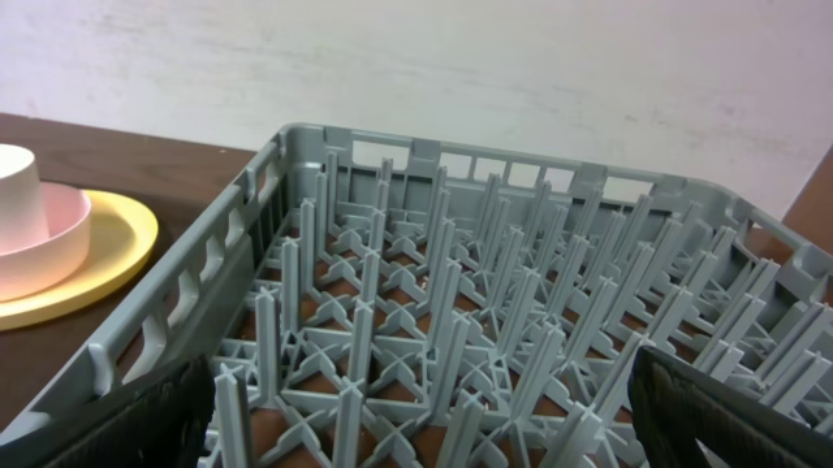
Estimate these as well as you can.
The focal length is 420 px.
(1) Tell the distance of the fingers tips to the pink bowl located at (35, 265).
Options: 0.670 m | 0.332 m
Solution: 0.332 m
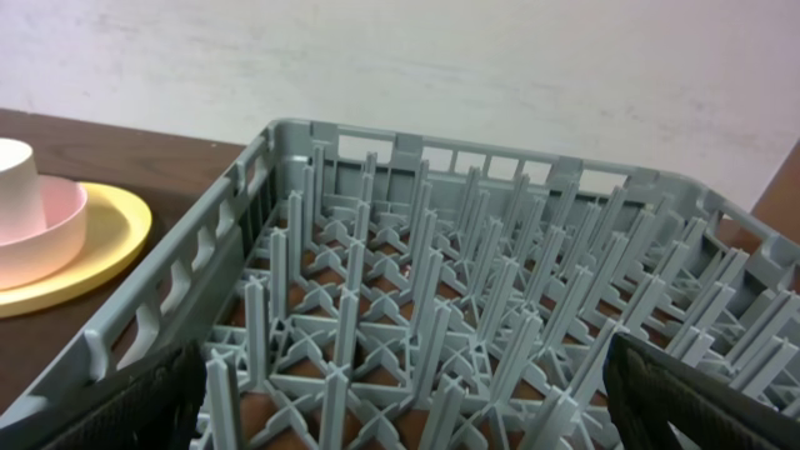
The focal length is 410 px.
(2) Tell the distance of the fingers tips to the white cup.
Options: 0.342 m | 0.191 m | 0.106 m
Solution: 0.342 m
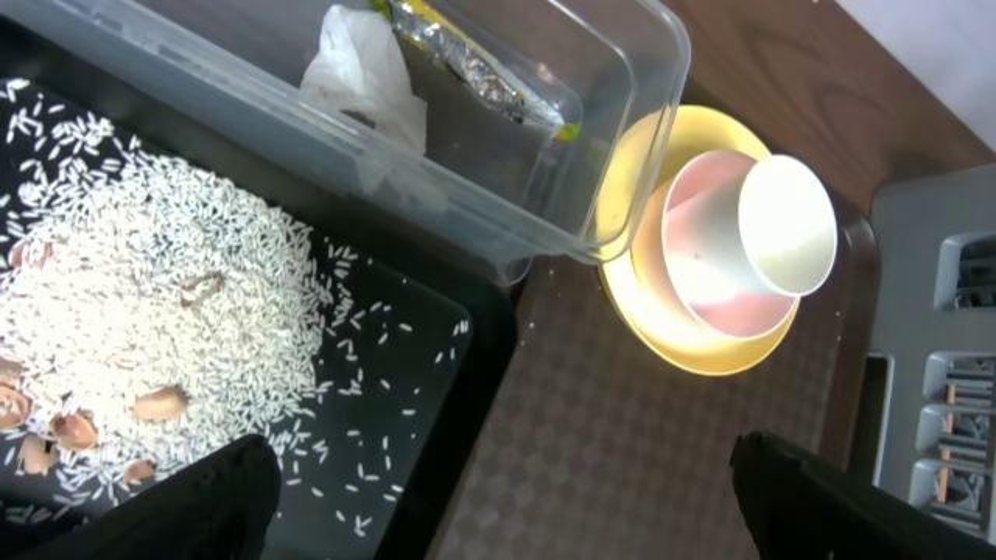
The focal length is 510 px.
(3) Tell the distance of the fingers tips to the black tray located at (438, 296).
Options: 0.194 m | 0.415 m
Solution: 0.194 m
